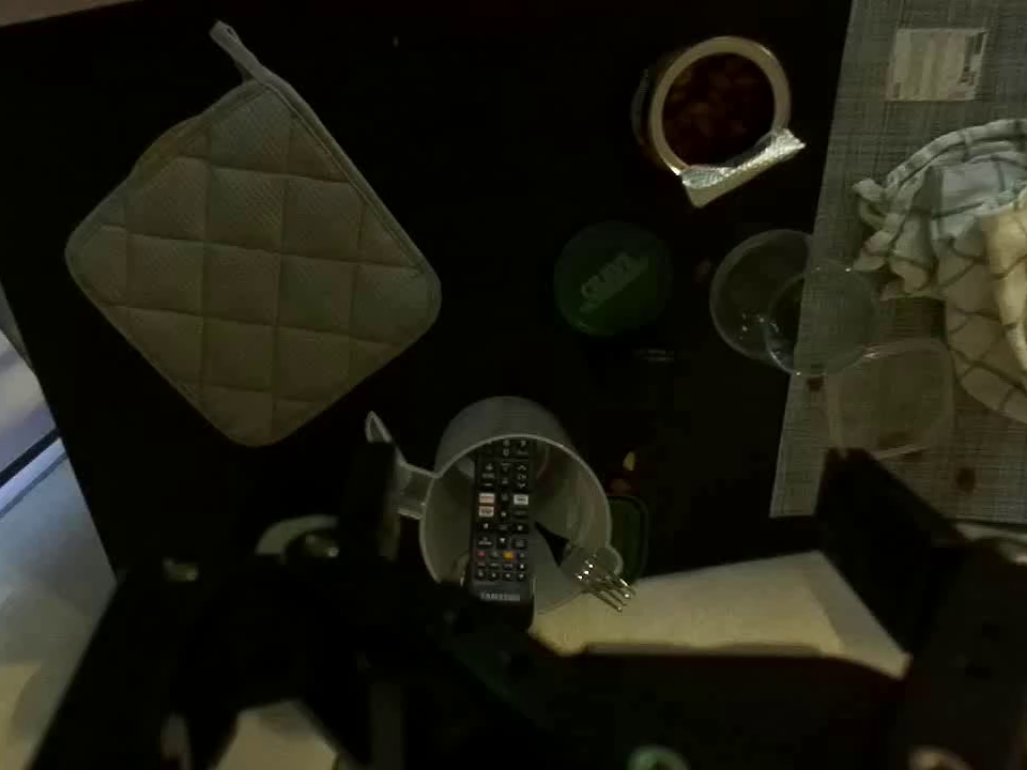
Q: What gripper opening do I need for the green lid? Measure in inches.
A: 3.5 in
